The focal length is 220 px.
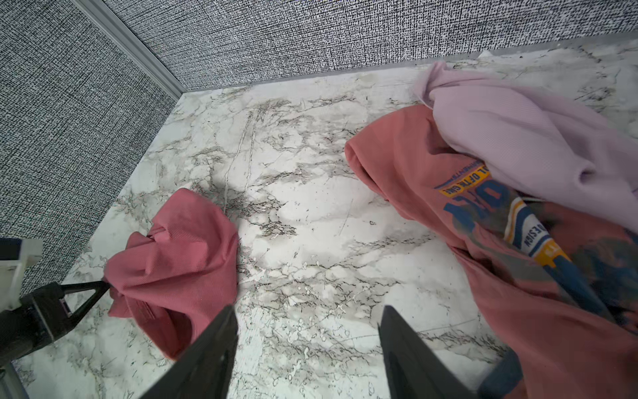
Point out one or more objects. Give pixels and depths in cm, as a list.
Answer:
- lilac-pink cloth (517, 137): 16.4 cm
- printed red garment (432, 193): 21.1 cm

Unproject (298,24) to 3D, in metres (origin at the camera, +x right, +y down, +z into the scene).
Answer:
(-0.021, -0.295, 0.422)

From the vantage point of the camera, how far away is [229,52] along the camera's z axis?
0.532 meters

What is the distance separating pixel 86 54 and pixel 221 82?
12.17 inches

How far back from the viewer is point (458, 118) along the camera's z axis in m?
0.221

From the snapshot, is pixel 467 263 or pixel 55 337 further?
pixel 55 337

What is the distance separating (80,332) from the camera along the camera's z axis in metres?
0.419

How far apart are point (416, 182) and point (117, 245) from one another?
0.604m

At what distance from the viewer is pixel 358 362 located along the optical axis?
0.241 m

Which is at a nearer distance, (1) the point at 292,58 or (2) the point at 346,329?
(2) the point at 346,329

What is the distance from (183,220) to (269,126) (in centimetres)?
24.2

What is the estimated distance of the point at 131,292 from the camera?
0.896 ft

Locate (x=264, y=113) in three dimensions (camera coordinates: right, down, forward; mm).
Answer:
(-103, -163, 496)

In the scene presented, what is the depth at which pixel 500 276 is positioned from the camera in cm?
17.1

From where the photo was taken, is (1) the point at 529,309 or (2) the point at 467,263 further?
(2) the point at 467,263

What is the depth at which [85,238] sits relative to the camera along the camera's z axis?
580mm

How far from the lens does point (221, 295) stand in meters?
0.306

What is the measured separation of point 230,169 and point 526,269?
446mm
